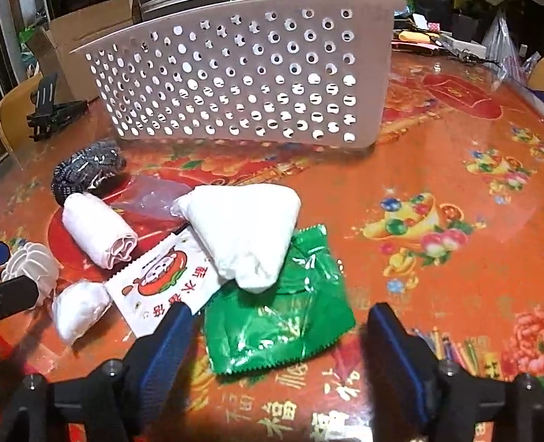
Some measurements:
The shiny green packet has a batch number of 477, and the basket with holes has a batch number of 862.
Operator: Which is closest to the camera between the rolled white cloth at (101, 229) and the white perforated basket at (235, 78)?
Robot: Should be the rolled white cloth.
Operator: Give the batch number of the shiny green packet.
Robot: The batch number of the shiny green packet is 477.
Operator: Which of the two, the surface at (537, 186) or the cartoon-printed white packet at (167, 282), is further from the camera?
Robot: I think the surface at (537, 186).
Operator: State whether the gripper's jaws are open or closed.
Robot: The gripper's jaws are open.
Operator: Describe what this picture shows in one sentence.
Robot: A black gripper reaches over a table with a shiny orange patterned cover, where a green packet, white bundles, a cartoon-printed packet and other small items lie in front of a pale basket with holes.
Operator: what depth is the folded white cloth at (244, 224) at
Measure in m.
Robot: 0.137 m.
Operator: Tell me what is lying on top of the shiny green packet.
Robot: A white cloth-like bundle is lying partly on top of the green packet.
